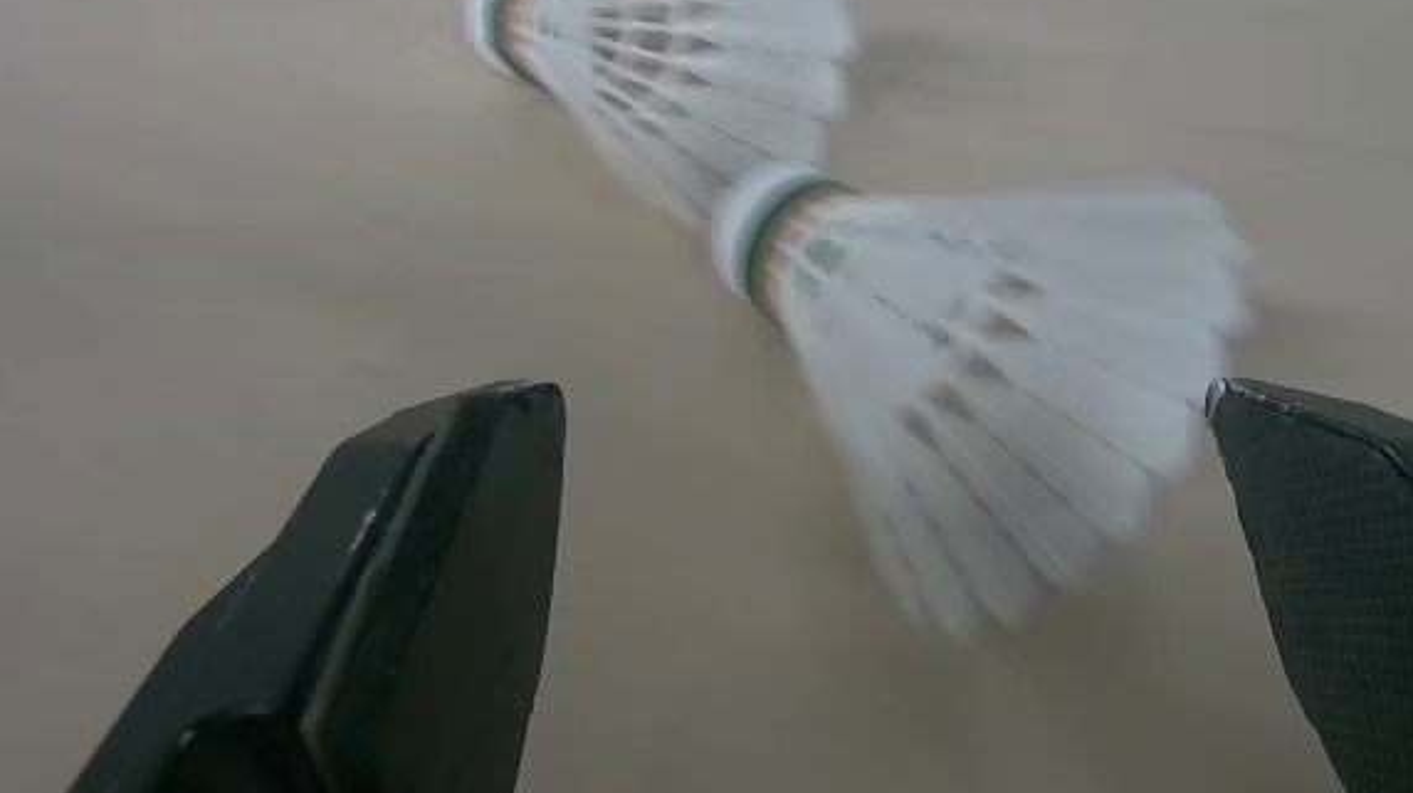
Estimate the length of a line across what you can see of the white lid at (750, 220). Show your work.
Actual size ~ 2.3 cm
Endpoints: (716, 270), (791, 163)
Size in the image = sqrt((791 - 716)**2 + (270 - 163)**2) = 131 px
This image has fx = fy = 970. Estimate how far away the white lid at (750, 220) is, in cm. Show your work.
Depth = focal length * actual size / size in the image = 970 * 2.3 / 131 = 17.0 cm
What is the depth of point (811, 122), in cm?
19.1
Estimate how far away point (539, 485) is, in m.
0.09
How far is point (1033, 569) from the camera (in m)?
0.12
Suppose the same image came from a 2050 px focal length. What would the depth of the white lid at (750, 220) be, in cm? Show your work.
Depth = focal length * actual size / size in the image = 2050 * 2.3 / 131 = 36.0 cm
